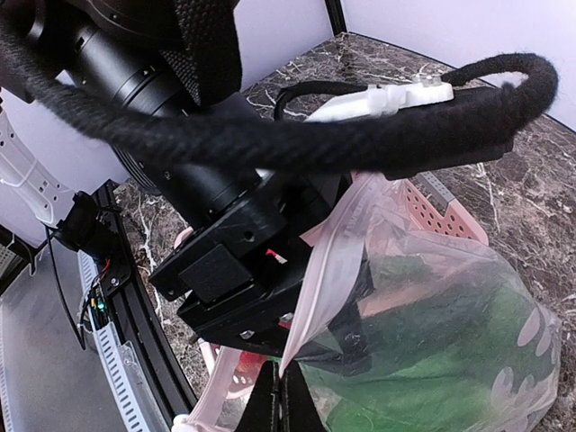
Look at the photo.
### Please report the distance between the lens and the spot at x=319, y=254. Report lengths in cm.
Maybe 9.6 cm.

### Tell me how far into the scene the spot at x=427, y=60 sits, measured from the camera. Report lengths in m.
0.544 m, roughly.

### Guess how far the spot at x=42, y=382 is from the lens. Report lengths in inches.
Depth: 15.6 in.

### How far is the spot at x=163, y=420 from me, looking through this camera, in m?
About 0.316 m.

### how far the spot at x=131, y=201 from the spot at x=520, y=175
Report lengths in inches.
Around 27.1 in.

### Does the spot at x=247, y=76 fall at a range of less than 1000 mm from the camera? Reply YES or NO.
YES.

